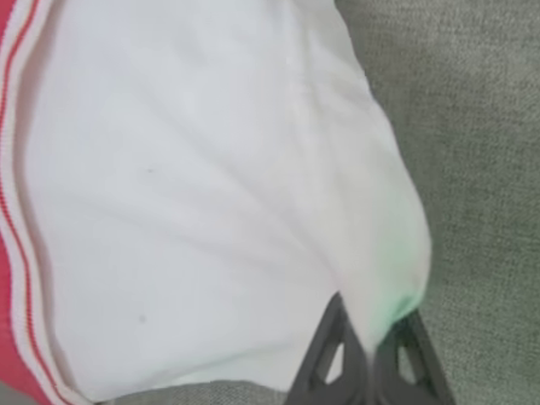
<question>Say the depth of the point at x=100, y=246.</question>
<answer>Estimated at 14.9 cm.</answer>
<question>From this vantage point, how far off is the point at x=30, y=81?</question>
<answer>I'd estimate 15.9 cm.</answer>
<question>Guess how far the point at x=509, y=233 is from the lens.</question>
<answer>Maybe 13.7 cm.</answer>
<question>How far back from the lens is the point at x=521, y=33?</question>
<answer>The camera is 13.3 cm from the point at x=521, y=33.</answer>
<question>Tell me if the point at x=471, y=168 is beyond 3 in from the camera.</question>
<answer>yes</answer>
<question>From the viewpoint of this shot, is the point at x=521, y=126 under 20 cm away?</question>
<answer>yes</answer>
